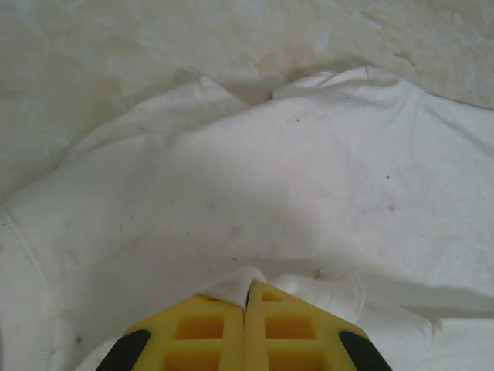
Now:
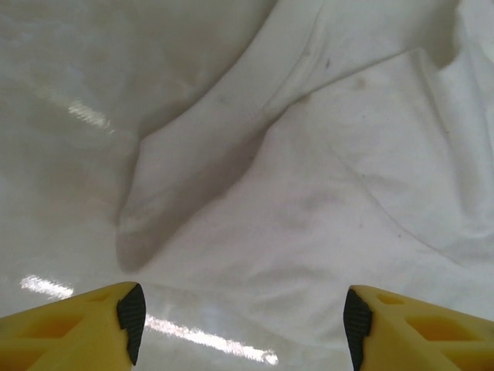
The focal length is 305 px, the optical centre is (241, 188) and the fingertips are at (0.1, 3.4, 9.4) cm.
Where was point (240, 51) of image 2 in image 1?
out of view
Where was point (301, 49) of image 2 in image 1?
[46, 352]
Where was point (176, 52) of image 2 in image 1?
out of view
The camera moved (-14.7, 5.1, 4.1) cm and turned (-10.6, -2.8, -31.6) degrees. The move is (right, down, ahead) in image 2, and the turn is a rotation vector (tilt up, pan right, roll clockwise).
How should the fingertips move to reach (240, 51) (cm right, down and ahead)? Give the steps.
Same point in image 1: out of view, so can't triangulate
Estimated depth ≈ 13.1 cm
Right of the camera = (x - centre x) · depth / focal length = (240 - 241) · 13.1 / 305 = 0.0 cm
Down from the camera = (y - centre y) · depth / focal length = (51 - 188) · 13.1 / 305 = -5.9 cm
From the fingertips = (right, down, depth) - fingertips = (0.0, -5.9, 13.1) - (0.1, 3.4, 9.4) = (-0.1, -9.3, 3.7) cm
Between the fingers? no
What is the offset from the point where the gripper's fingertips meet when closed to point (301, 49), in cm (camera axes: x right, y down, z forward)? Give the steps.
Same point in image 1: (46, 352)
Lens distortion: small
Without the rotation = (46, 352) rotated by (10.6, 2.8, 31.6) degrees = (36, 174)
Disparity in x = 36 - 301 = -265 px
Pixels from centre = 36 - 241 = -205 px
Depth = (focal length · move right - pixels from centre · move ahead) / disparity = (305 · (-14.7) - (-205) · 4.1) / (-265) = (-4483.5 - (-840.5)) / (-265) = -3643 / (-265) = 13.7 cm
Right of the camera = (x - centre x) · depth / focal length = (301 - 241) · 13.7 / 305 = 2.7 cm
Down from the camera = (y - centre y) · depth / focal length = (49 - 188) · 13.7 / 305 = -6.2 cm
From the fingertips = (right, down, depth) - fingertips = (2.7, -6.2, 13.7) - (0.1, 3.4, 9.4) = (2.6, -9.6, 4.3) cm
Between the fingers? no
